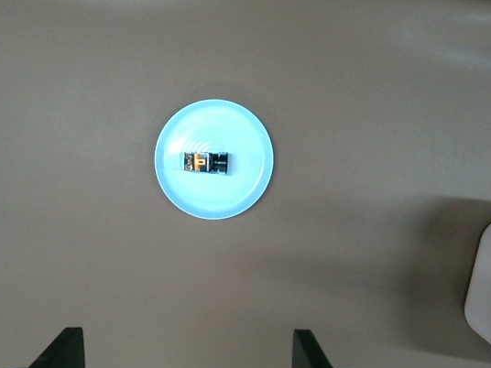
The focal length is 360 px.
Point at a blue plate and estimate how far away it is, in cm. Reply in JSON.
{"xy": [211, 125], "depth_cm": 56.1}
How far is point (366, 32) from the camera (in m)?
0.530
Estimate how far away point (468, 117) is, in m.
0.532
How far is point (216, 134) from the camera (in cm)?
56.3
